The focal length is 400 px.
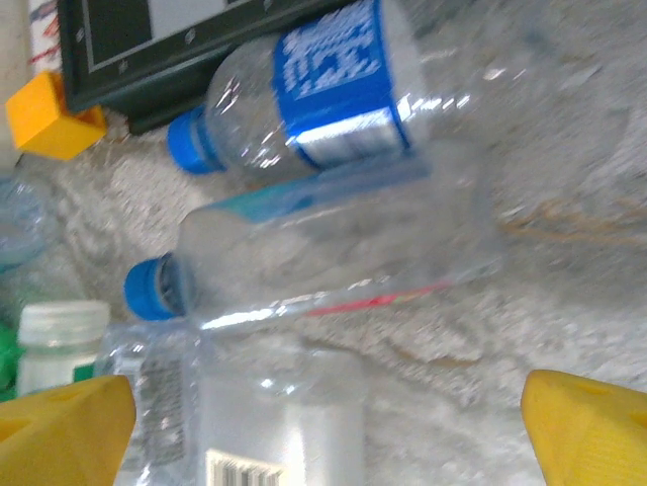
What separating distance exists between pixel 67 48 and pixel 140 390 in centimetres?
17.3

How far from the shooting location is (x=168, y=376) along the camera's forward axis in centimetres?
16.6

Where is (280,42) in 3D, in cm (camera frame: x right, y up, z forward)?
(-1.6, 7.3, 14.2)

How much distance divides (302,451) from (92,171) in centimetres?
21.2

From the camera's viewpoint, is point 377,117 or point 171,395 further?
point 171,395

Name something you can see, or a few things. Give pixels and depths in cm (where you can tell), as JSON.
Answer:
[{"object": "blue-label bottle", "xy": [324, 91], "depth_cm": 13.1}, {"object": "clear bottle", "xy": [335, 253]}]

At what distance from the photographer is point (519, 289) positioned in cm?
16.0

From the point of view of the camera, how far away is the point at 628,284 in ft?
0.483

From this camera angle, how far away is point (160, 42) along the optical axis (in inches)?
7.07

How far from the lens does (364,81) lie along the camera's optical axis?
12.5cm

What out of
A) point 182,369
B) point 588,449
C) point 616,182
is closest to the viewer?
point 588,449

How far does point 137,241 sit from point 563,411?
0.223 m

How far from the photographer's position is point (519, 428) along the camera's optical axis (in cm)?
15.8

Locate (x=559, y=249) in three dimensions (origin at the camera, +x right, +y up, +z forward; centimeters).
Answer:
(9.3, -0.2, 15.6)

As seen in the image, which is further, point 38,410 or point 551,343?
point 551,343

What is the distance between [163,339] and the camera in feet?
0.562

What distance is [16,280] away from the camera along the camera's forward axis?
0.877ft

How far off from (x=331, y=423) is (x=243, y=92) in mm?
131
